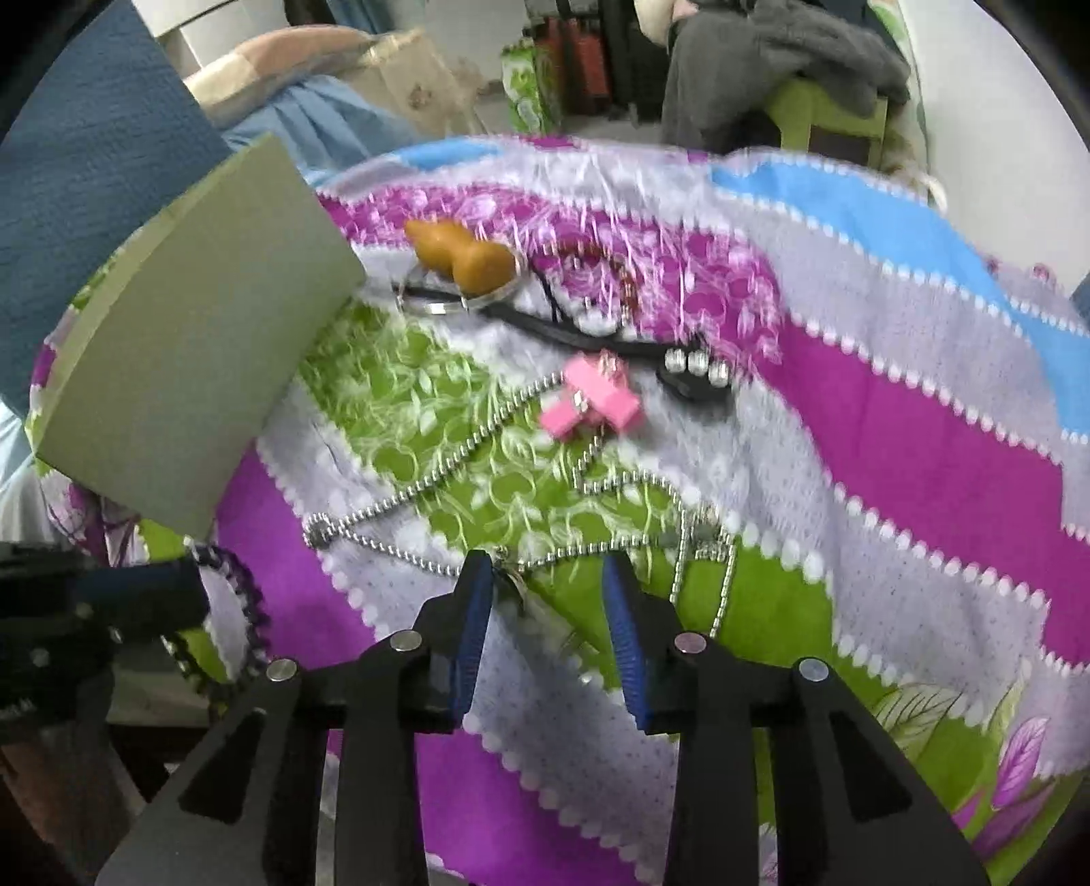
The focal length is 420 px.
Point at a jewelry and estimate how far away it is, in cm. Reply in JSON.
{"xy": [702, 536], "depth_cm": 12.6}
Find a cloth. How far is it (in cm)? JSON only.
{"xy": [331, 130], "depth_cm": 37.1}
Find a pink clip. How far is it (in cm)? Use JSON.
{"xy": [599, 398], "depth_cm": 13.8}
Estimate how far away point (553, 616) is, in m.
0.12
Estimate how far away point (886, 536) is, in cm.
11.3
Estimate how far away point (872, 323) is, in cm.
13.7
